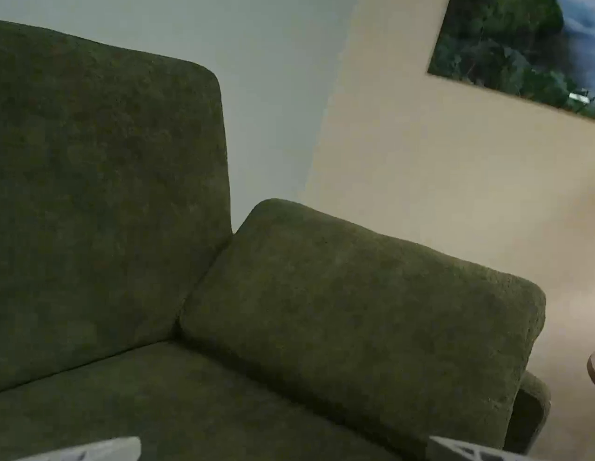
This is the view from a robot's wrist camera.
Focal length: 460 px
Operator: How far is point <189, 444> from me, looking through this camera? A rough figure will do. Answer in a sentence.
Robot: I'd estimate 46 centimetres.
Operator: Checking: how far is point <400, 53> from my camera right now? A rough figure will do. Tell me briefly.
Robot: About 162 centimetres from the camera.
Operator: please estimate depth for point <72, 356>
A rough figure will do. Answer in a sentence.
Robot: It's about 55 centimetres away.
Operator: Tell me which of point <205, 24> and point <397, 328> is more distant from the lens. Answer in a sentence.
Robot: The farther one is point <205, 24>.
